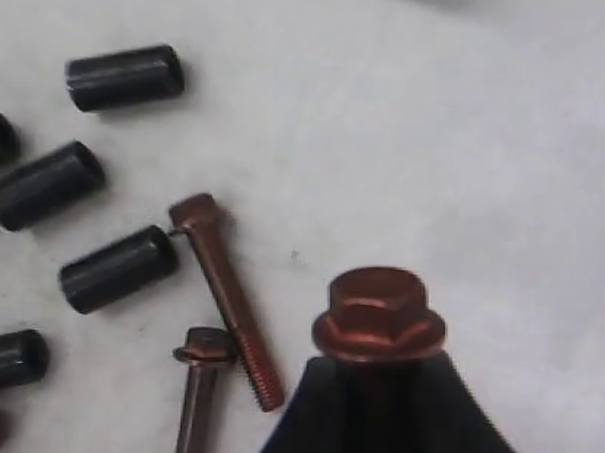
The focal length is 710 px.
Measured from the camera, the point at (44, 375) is 25.7 centimeters away.
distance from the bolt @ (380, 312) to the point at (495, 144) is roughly 15.7 centimeters
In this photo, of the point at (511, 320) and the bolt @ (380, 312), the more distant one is the point at (511, 320).
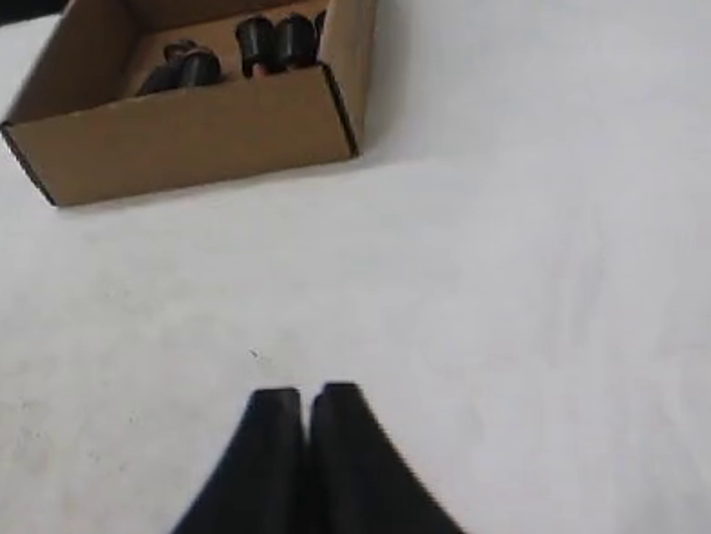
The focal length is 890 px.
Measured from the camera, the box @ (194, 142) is 36.8 centimeters away.
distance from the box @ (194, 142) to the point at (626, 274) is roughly 17.9 centimeters
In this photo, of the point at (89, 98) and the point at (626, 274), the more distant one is the point at (89, 98).
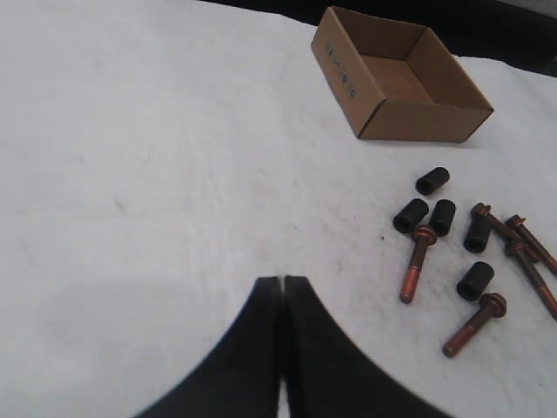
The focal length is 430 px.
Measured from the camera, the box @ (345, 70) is 45.1 centimeters away.
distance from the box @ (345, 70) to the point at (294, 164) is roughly 14.6 centimeters
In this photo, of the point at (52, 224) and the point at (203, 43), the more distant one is the point at (203, 43).
